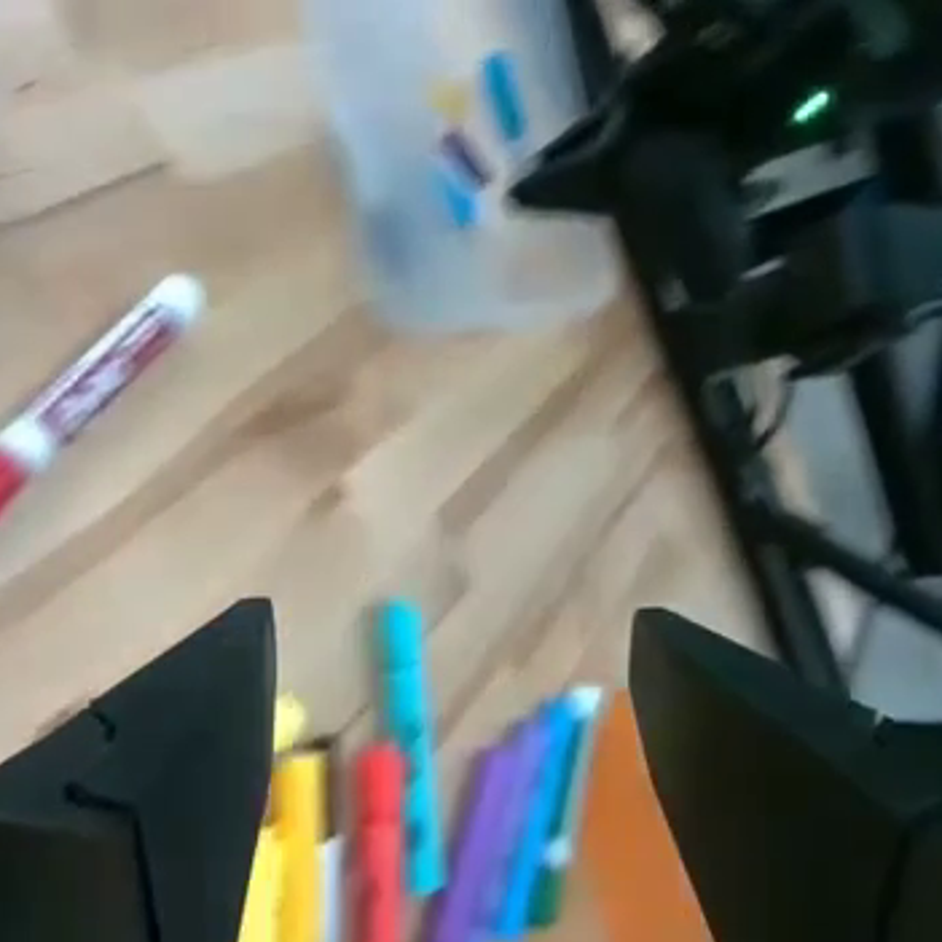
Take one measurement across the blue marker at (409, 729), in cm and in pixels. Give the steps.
Physical span ~ 12.3 cm
Edges: (398, 601), (425, 895)
Span in the image = sqrt((425 - 398)**2 + (895 - 601)**2) = 295 px
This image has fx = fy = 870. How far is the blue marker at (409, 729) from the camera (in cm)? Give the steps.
Distance = focal length * physical span / span in the image = 870 * 12.3 / 295 = 36.3 cm
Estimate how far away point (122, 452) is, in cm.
30.4
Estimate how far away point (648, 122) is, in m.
0.368
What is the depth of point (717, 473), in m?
0.641
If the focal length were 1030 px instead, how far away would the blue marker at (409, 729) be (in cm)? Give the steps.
Distance = focal length * physical span / span in the image = 1030 * 12.3 / 295 = 42.9 cm
